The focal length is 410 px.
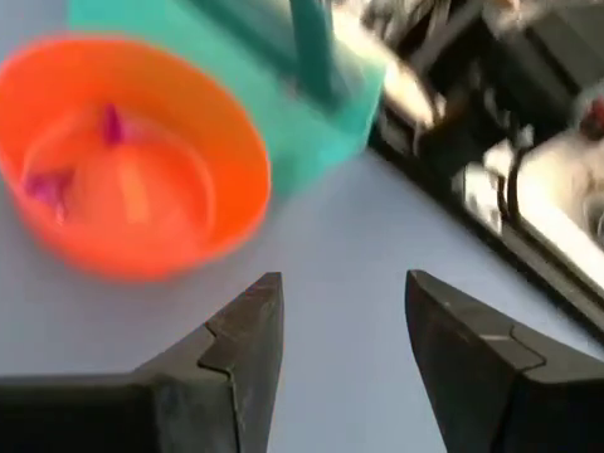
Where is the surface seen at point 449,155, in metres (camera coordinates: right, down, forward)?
(0.125, -0.060, 0.345)

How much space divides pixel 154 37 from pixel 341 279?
6.99 inches

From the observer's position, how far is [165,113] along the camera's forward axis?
8.72 inches

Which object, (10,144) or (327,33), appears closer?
(10,144)

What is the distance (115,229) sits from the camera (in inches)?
7.59

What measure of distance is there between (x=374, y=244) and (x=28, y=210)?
0.22 m

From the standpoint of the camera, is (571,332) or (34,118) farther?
(571,332)

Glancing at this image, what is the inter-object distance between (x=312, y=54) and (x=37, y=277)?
212 millimetres

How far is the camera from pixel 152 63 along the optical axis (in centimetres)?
20.4

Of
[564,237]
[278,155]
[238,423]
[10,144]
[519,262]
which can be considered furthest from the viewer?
[564,237]

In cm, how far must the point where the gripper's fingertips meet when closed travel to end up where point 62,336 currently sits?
12.1

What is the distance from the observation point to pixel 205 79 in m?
0.21

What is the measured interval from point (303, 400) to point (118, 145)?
0.16 m

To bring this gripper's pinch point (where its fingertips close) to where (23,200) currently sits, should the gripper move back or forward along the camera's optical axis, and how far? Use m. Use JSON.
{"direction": "forward", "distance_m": 0.033}

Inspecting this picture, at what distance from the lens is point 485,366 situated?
6.7 centimetres

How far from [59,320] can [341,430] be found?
144 millimetres

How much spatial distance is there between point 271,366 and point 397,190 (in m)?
0.29

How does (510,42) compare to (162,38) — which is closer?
(162,38)

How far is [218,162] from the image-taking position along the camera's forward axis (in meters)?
0.23

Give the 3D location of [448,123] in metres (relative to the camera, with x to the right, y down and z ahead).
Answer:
(0.122, -0.086, 0.339)

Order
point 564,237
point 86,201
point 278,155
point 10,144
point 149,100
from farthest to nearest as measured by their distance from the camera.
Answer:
point 564,237
point 278,155
point 149,100
point 86,201
point 10,144

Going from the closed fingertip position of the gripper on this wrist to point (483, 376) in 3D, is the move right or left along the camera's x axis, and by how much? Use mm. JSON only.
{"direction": "right", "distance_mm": 19}

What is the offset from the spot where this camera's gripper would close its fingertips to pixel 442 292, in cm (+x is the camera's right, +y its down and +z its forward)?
(2.0, -0.4, -2.1)

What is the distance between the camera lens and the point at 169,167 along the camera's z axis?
22.6 centimetres

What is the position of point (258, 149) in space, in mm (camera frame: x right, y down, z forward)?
(-23, -40, 213)

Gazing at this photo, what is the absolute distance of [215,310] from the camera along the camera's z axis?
0.673ft

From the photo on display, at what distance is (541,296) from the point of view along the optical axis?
1.351 feet
